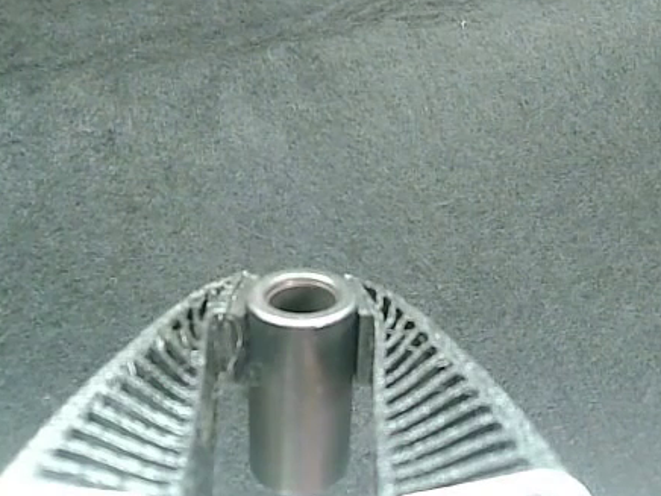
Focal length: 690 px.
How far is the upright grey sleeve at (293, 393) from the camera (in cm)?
13.1
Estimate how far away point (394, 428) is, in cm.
9.4
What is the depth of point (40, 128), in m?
0.221
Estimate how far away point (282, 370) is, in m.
0.117
